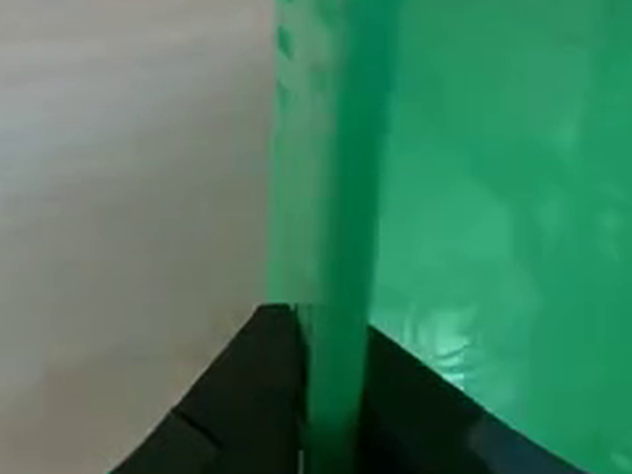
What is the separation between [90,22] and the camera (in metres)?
0.18

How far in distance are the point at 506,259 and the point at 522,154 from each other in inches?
0.77

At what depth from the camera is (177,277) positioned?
0.610 ft

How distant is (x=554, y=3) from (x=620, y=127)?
0.082 ft

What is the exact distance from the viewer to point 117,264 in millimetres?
182

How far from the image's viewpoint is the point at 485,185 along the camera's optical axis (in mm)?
157

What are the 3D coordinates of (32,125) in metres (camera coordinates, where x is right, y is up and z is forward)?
(-0.060, 0.024, 0.175)

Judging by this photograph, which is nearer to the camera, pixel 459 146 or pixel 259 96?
pixel 459 146

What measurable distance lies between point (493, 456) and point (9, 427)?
13.7 cm

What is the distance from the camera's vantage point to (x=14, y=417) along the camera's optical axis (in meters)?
0.18

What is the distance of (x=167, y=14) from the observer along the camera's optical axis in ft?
0.59

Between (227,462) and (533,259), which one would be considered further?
(533,259)

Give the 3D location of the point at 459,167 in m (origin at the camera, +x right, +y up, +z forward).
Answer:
(0.025, 0.013, 0.156)

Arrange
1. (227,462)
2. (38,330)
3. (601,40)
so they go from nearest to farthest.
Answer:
(227,462) < (601,40) < (38,330)

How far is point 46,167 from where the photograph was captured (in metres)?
0.18

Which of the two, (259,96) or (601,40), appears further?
(259,96)

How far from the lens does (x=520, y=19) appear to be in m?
0.15

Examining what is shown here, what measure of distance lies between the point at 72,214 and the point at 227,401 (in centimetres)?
11.3

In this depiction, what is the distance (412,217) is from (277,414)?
8.6 cm

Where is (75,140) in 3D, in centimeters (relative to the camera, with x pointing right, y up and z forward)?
(-5.2, 2.1, 17.8)

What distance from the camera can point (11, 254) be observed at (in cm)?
17.5

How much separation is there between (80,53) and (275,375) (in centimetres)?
11.7

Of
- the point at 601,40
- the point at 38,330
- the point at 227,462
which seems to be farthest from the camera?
the point at 38,330
